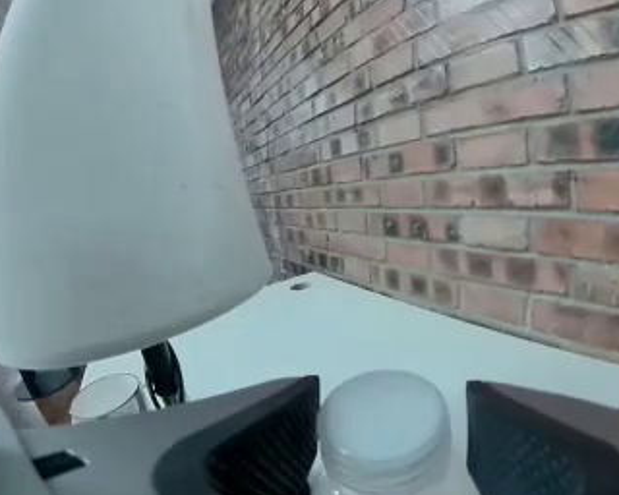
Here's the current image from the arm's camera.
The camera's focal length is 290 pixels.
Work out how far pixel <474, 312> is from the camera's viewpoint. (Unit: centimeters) 42 centimetres
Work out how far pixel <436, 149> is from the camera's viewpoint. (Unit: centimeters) 43 centimetres
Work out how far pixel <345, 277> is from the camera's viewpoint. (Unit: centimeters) 77 centimetres
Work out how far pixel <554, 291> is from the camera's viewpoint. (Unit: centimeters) 30 centimetres
